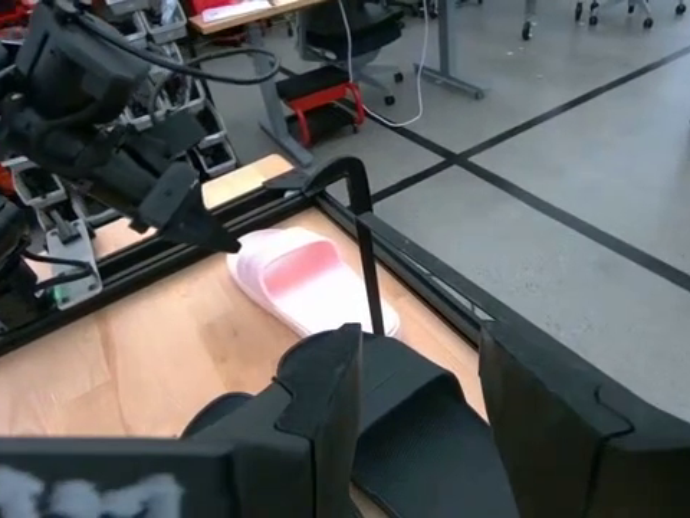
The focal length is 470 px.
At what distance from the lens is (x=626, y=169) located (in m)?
2.006

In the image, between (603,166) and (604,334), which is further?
(603,166)

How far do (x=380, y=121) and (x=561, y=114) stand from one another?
1.014 m

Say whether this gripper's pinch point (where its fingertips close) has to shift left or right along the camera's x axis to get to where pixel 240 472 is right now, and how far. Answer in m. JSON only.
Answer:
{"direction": "left", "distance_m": 0.026}

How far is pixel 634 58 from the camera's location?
2878mm

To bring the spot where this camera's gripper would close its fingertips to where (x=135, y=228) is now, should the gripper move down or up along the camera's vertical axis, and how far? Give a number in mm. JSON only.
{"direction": "up", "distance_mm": 47}

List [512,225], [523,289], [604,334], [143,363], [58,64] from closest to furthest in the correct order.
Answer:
[58,64] → [143,363] → [604,334] → [523,289] → [512,225]

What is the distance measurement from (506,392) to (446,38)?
3.224 metres

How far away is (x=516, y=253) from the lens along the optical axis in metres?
1.711

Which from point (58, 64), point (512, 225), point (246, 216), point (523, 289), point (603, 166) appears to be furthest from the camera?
point (603, 166)

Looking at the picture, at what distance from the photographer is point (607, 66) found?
2.838 metres

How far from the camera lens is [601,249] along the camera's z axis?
5.429 feet

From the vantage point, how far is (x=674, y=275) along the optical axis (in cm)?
150.4

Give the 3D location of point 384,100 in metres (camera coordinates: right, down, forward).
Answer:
(0.254, -1.006, 2.943)

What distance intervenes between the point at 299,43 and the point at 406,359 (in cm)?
298.6

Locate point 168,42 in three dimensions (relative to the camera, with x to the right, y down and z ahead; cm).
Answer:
(-69.5, -85.7, 188.5)

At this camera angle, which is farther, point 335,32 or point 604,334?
point 335,32

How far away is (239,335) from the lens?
1.621 feet

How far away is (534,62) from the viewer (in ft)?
10.136

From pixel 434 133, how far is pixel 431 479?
2.440 meters

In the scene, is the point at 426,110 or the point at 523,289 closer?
the point at 523,289

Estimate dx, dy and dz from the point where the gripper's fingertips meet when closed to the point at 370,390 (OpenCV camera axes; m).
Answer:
(-0.001, 0.064, 0.187)

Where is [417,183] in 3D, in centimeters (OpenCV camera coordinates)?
(34.6, -35.7, 219.2)

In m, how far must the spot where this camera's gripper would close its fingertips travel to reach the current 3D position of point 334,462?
0.042

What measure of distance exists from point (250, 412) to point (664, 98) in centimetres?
308.3

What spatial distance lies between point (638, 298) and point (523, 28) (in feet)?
9.106

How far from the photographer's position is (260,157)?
2605mm
